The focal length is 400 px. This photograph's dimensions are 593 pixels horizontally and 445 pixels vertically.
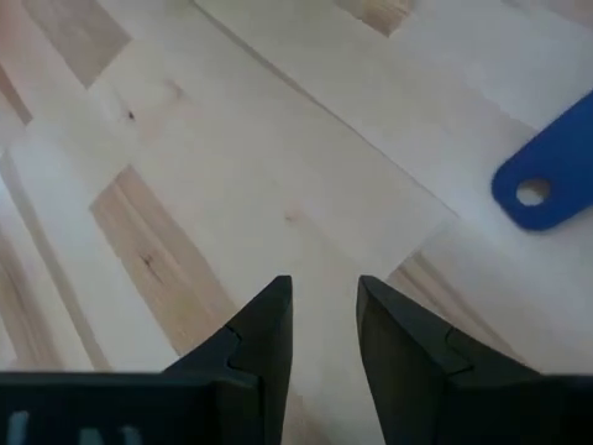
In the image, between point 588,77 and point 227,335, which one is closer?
point 227,335

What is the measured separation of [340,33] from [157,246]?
14.3 centimetres

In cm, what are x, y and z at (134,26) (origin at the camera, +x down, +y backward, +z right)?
(-12.9, -26.2, -10.7)

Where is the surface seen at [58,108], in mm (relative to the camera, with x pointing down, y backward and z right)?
(-78, -270, -163)

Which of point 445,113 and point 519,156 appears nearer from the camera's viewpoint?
point 519,156

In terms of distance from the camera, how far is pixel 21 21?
1.037 ft

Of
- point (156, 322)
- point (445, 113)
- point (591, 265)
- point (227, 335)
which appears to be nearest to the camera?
point (227, 335)

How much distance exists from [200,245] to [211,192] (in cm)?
2.8

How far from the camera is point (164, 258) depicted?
8.05 inches

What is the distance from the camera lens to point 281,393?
7.9 cm

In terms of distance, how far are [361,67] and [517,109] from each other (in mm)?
71

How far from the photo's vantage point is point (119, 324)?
8.07 inches

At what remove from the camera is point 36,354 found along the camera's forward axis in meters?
0.220

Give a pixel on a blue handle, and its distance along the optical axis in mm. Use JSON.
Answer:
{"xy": [592, 147], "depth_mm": 132}

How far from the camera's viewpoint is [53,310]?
0.734 feet

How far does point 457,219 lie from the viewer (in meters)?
0.158

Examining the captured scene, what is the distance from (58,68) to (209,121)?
0.490ft

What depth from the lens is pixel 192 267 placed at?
197 mm
